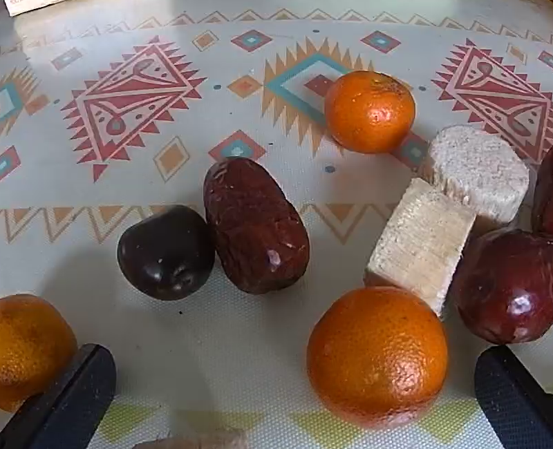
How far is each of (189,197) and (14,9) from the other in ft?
0.880

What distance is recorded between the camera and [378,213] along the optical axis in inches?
5.65

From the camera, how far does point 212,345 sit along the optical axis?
0.118 metres

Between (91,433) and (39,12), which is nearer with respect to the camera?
(91,433)

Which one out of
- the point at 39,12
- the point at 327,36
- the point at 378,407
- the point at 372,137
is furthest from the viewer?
the point at 39,12

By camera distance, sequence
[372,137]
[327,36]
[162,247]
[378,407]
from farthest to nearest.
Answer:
[327,36] → [372,137] → [162,247] → [378,407]

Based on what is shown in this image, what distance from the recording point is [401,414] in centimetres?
8.5

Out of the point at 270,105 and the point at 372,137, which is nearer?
the point at 372,137

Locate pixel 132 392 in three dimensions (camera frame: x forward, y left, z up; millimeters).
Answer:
(109, 41, -48)

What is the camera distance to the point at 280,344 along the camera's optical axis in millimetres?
118

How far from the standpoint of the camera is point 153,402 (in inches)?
4.24

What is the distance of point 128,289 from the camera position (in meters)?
0.129

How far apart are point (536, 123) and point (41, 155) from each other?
23.1 centimetres

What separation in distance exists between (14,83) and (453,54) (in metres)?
0.254

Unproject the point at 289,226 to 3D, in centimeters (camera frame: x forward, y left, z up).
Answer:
(11.4, -0.3, 0.0)

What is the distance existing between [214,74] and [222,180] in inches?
3.82

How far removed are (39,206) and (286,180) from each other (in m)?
0.099

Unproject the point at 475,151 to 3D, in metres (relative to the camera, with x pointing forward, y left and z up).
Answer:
(0.118, -0.060, 0.022)

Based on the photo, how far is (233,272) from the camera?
11.2 centimetres

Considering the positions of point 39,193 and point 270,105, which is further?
point 270,105

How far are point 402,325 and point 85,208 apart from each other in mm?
121

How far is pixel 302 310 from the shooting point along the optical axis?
12.3cm

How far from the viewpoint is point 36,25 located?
25.7 centimetres
